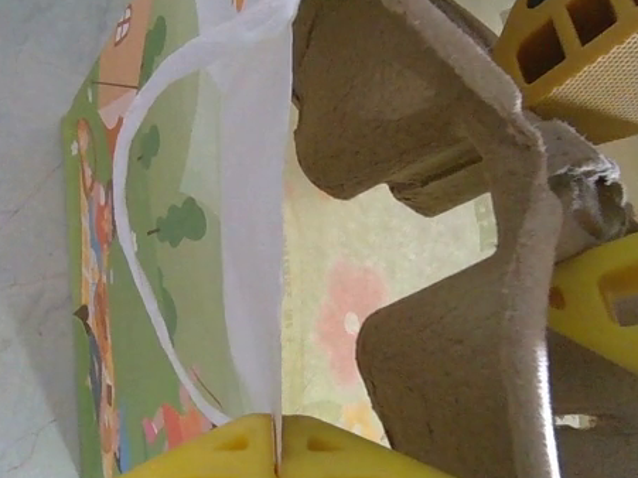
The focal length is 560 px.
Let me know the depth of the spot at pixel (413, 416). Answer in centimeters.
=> 10.2
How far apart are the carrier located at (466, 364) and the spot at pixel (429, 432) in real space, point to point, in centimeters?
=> 1.7
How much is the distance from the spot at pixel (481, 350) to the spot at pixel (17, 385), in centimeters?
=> 27.2
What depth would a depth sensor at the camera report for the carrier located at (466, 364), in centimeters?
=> 9.1
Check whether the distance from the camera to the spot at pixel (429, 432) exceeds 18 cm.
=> No.
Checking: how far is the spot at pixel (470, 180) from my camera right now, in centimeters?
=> 13.2
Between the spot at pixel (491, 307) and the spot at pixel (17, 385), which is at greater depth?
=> spot at pixel (17, 385)
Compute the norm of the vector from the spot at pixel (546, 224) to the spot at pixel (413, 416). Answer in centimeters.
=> 4.1
